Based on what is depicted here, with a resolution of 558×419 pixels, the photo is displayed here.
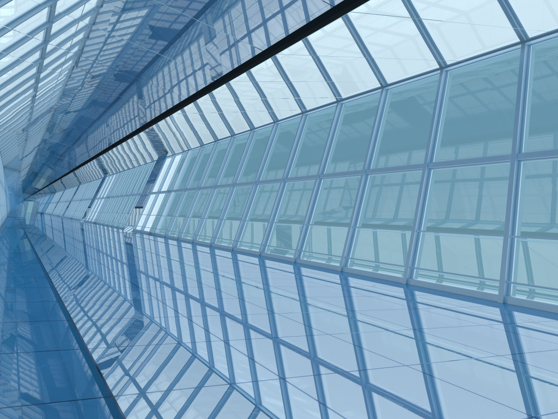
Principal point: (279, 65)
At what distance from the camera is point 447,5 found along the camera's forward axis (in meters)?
6.20

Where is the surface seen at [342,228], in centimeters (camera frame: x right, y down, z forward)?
(579, 1488, 4207)

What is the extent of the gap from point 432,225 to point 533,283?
14079 millimetres

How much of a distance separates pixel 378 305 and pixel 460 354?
90.5 inches

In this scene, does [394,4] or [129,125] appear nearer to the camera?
[394,4]

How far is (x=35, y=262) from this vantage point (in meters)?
8.16

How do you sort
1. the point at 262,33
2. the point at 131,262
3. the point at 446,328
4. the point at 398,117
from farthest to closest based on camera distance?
1. the point at 398,117
2. the point at 131,262
3. the point at 262,33
4. the point at 446,328

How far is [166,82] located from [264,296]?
5.46 metres

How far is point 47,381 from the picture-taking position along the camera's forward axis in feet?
8.31

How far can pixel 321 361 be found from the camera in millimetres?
3248

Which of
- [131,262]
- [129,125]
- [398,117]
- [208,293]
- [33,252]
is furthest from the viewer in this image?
[398,117]

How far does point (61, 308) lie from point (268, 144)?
493 inches

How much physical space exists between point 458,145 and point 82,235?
45.9m

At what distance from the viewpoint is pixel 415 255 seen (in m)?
8.73

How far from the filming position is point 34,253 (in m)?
9.60

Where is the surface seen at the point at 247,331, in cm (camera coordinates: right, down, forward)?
(-27, 230, 400)

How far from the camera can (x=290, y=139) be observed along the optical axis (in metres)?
42.1

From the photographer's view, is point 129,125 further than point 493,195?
No

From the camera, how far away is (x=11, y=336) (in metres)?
3.37

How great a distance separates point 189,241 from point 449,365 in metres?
17.1

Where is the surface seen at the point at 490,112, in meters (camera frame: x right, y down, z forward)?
(26.01, 5.78, 56.68)

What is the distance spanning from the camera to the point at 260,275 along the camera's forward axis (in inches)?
329

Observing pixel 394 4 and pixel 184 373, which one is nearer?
pixel 184 373
